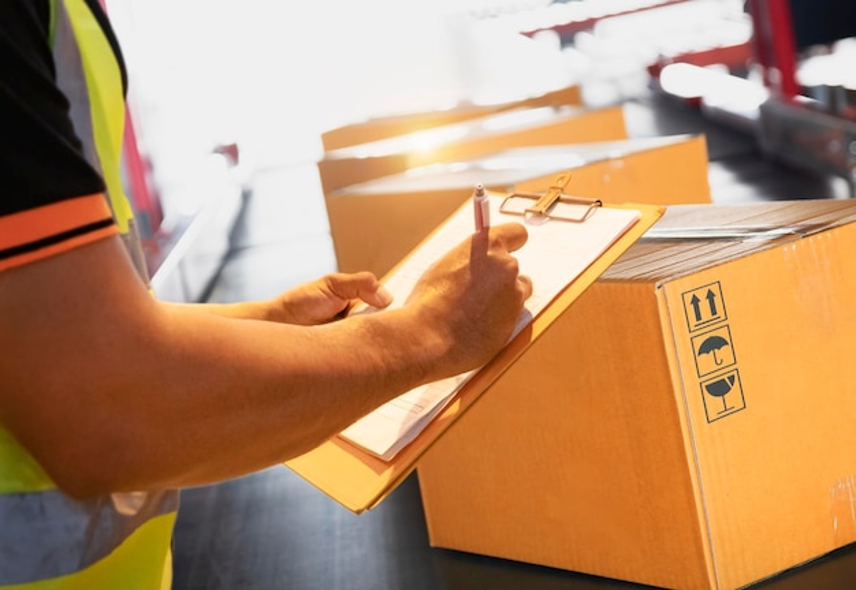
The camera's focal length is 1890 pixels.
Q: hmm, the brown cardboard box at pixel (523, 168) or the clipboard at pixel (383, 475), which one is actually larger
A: Probably the brown cardboard box.
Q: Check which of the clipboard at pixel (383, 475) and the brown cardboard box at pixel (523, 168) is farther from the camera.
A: Looks like the brown cardboard box.
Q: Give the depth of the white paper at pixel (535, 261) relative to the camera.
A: Close to 1.42 m.
